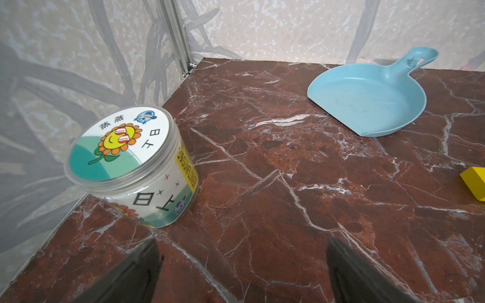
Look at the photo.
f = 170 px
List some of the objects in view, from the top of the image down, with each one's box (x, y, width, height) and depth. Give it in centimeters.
- light blue dustpan: [307, 47, 132, 90], 27.3 cm
- round plastic jar: [64, 106, 135, 122], 12.4 cm

